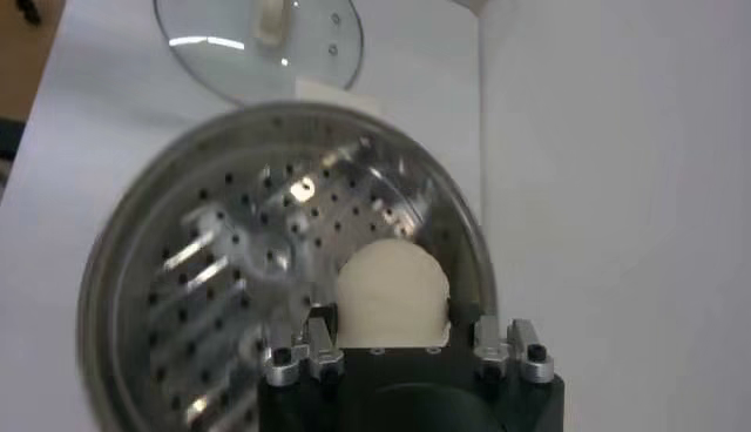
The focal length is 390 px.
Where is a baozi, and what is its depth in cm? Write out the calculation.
Pixel: (393, 291)
Edge pixels: (338, 293), (448, 293)
Apparent span = 448 - 338 = 110 px
True span ≈ 6.8 cm
Distance from the camera = focal length × true span / apparent span = 390 × 6.8 / 110 = 24.1 cm
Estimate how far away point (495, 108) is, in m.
0.66
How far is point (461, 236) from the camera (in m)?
0.36
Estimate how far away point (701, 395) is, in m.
0.34
